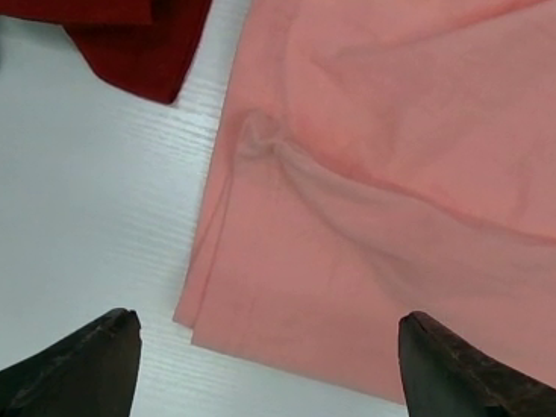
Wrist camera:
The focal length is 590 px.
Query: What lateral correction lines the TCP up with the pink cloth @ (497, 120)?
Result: right 10.9 cm
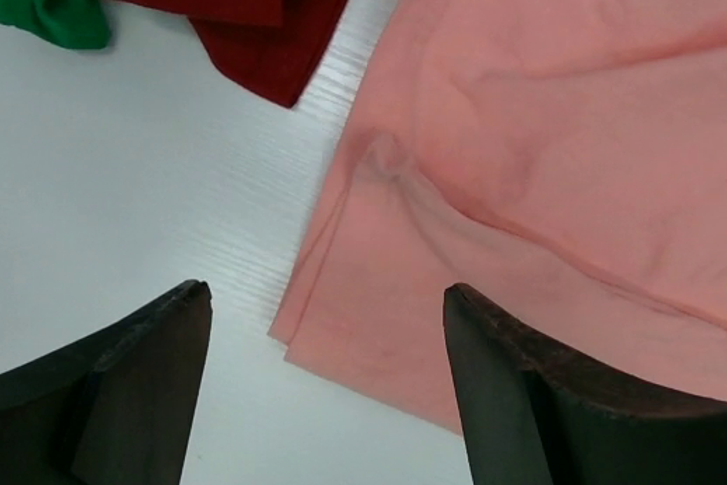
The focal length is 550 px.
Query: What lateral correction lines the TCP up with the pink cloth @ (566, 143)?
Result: right 10.5 cm
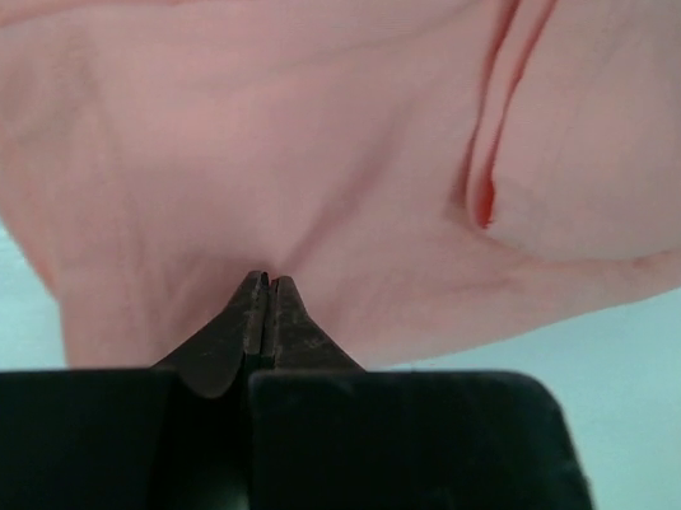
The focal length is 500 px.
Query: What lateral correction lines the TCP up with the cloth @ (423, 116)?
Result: right 4.7 cm
